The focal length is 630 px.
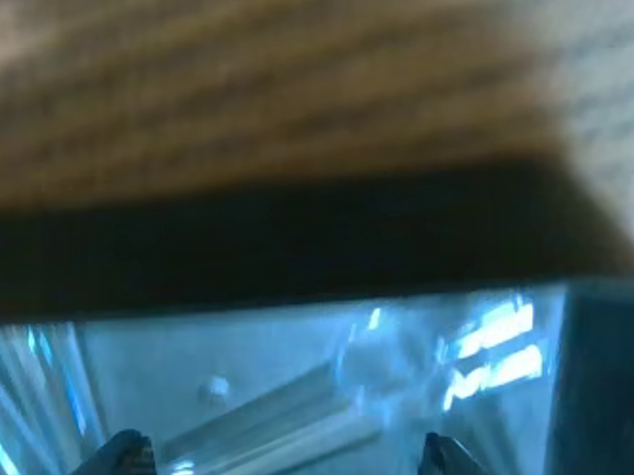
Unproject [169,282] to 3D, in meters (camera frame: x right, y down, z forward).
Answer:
(-0.020, 0.006, 0.085)

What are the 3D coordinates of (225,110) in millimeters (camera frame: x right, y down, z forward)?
(-16, -22, 110)

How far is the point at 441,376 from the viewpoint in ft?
0.475

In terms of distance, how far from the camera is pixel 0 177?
121mm

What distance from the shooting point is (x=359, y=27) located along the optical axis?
10.1 centimetres

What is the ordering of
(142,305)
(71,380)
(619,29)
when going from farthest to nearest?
(71,380) > (619,29) > (142,305)

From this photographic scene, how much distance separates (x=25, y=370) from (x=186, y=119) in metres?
0.086

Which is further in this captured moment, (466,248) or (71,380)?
(71,380)

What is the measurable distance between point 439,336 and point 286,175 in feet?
0.166

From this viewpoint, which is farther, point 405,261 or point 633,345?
point 633,345

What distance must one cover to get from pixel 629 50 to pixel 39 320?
9.6 cm

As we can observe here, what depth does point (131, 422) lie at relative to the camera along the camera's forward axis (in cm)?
16.4

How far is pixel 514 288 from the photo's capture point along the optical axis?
0.071 metres

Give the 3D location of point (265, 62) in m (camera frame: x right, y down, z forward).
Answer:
(-0.009, -0.029, 0.105)

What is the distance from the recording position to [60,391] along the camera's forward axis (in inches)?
6.24

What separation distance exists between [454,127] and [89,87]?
64 millimetres

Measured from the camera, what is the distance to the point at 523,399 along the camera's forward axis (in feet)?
0.479

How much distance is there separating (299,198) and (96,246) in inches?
1.45

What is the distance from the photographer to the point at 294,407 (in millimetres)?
156

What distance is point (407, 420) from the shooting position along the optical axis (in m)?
0.155

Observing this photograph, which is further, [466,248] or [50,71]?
[50,71]

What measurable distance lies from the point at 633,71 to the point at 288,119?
0.183 feet

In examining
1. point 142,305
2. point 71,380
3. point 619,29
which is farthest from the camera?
point 71,380
